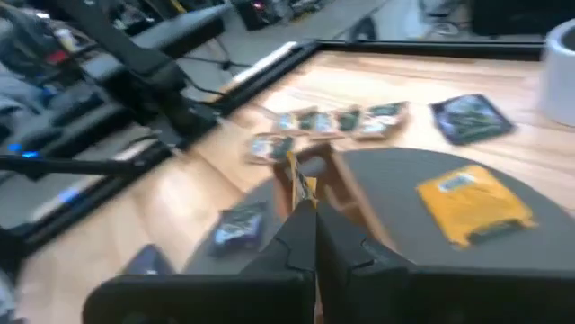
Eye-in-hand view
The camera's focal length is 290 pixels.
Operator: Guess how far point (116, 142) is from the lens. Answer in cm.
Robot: 76.8 cm.
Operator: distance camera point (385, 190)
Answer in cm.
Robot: 31.3 cm.
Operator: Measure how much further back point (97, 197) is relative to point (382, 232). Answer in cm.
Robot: 30.7 cm.
